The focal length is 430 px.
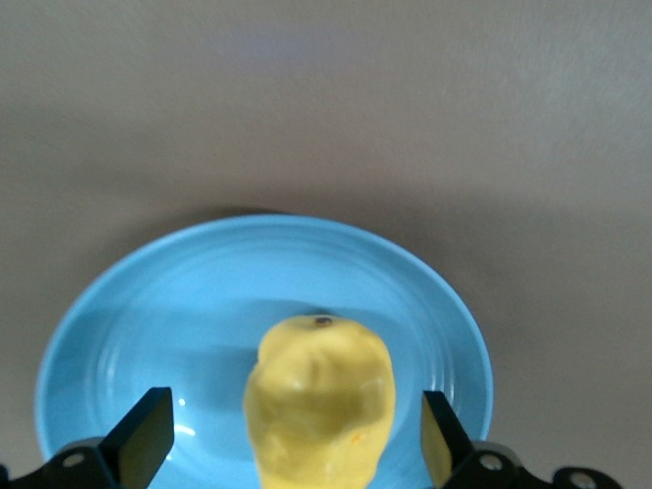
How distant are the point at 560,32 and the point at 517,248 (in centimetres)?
9.2

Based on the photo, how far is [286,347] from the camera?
162 millimetres

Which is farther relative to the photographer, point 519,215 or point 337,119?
point 519,215

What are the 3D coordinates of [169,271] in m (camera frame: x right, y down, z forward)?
(-0.065, 0.011, 0.177)

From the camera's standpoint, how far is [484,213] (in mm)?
190

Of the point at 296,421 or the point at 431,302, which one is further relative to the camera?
the point at 431,302

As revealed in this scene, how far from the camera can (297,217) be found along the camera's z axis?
17.1cm

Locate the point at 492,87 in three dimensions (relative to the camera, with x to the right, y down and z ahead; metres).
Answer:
(0.069, -0.065, 0.174)

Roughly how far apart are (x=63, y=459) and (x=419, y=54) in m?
0.176

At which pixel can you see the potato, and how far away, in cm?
(321, 403), 15.3 cm

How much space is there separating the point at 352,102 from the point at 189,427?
16.7 cm

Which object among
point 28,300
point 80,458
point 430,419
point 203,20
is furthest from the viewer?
point 28,300

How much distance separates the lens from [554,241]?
0.650ft

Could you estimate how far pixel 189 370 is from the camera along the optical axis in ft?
0.641

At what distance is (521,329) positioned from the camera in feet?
0.693

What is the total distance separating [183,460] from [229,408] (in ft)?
0.127

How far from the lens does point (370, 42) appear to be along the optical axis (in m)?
0.165

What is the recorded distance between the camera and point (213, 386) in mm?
199
